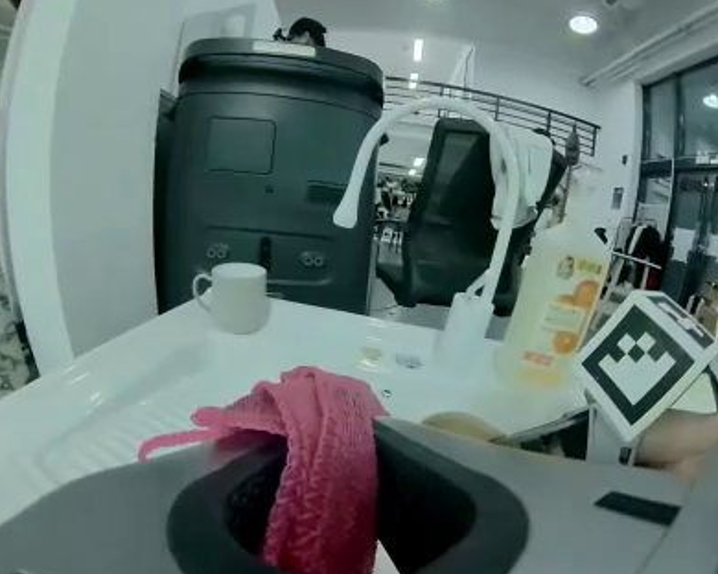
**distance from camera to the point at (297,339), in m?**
approx. 0.432 m

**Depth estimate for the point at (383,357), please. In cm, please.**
approx. 42.1 cm

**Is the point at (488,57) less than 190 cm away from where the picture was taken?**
no

